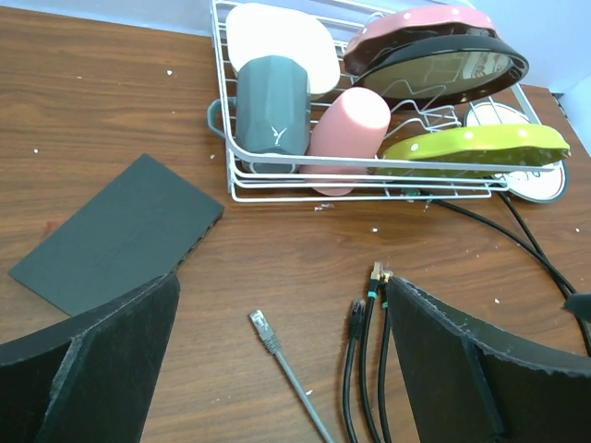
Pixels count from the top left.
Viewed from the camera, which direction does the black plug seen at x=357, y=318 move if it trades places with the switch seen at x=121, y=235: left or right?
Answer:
Left
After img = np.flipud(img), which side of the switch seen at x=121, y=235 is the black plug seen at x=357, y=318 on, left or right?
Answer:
Right
